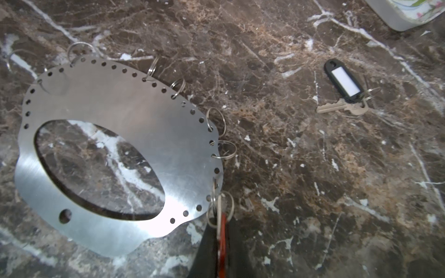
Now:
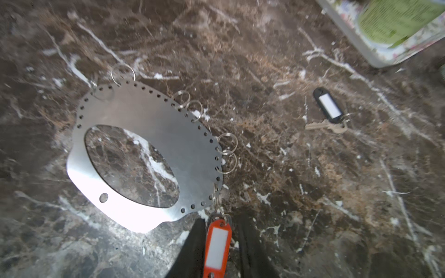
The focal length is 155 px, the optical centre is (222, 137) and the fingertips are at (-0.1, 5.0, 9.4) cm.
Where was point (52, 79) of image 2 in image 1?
out of view
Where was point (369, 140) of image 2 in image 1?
[394, 121]
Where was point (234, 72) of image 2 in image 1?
[224, 46]
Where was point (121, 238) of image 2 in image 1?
[85, 274]
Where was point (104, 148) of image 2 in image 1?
[58, 156]
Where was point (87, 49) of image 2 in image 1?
[28, 26]
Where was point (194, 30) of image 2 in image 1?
out of view
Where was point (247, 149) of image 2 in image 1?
[245, 143]
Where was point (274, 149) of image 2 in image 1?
[280, 140]
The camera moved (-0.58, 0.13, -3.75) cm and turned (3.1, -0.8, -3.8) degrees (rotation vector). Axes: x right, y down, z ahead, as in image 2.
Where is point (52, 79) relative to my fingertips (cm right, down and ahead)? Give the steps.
Same point in image 1: out of view, so can't triangulate
Depth ≈ 17.2 cm
Right of the camera ≈ -18.8 cm
Down from the camera ≈ -6.0 cm
From the fingertips = (right, down, depth) - fingertips = (-18.8, -6.0, 17.2) - (-0.1, 5.0, 9.4) = (-18.7, -11.0, 7.8) cm
If I closed now, would that point be between the fingertips? no
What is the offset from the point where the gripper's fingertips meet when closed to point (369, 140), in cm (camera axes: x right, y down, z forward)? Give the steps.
Same point in image 1: (394, 121)
Lens distortion: small
Corrected for the turn = (394, 121) rotated by (-3.1, 0.8, 3.8) degrees = (399, 141)
Shift in x = 399 - 369 = 30 px
Pixels from centre = 399 - 222 = 177 px
Depth = (focal length · move right - pixels from centre · move ahead) / shift = (155 · (-0.58) - 177 · (-3.75)) / 30 = (-89.9 - (-663.75)) / 30 = 573.85 / 30 = 19.1 cm
Right of the camera = (x - centre x) · depth / focal length = (369 - 222) · 19.1 / 155 = 18.1 cm
Down from the camera = (y - centre y) · depth / focal length = (140 - 137) · 19.1 / 155 = 0.4 cm
From the fingertips = (right, down, depth) - fingertips = (18.1, 0.4, 19.1) - (-0.1, 5.0, 9.4) = (18.2, -4.6, 9.7) cm
If I closed now, would that point be between the fingertips? no
